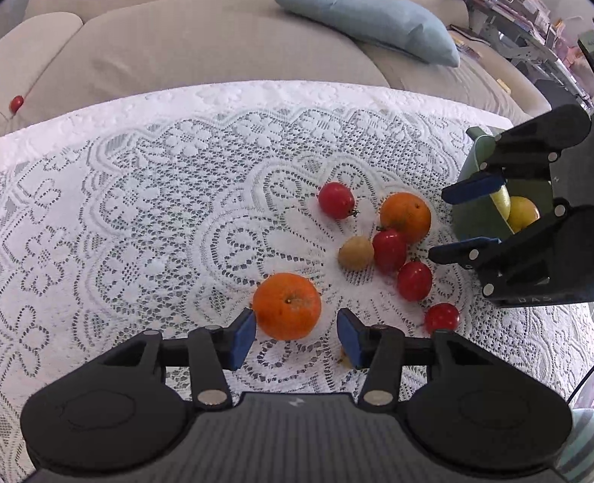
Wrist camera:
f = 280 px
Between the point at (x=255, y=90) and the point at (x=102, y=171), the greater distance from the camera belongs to the point at (x=255, y=90).
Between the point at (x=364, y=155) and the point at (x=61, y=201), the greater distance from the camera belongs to the point at (x=364, y=155).
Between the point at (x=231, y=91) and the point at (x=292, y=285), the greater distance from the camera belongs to the point at (x=231, y=91).
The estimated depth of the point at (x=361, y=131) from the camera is 32.5 centimetres.
